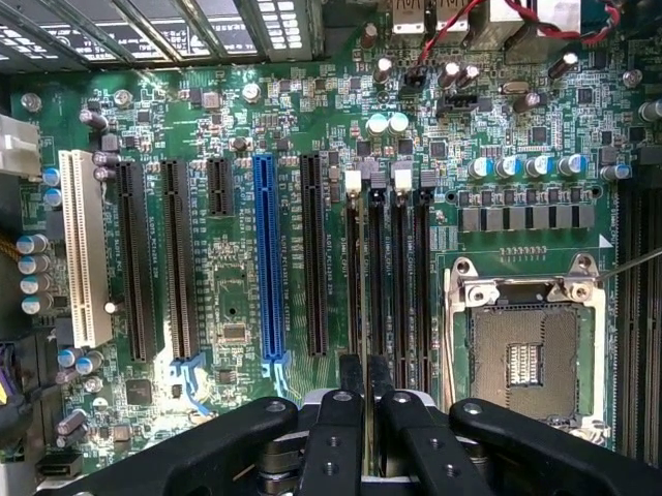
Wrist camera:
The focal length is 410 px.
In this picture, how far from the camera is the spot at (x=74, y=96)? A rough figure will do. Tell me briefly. Looks like 18 cm.
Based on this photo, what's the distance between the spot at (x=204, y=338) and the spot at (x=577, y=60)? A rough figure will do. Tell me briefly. About 21 cm, straight-line.
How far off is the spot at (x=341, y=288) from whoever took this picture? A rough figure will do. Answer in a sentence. It's 19 cm away.
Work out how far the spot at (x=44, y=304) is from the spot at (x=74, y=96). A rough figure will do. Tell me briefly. 9 cm
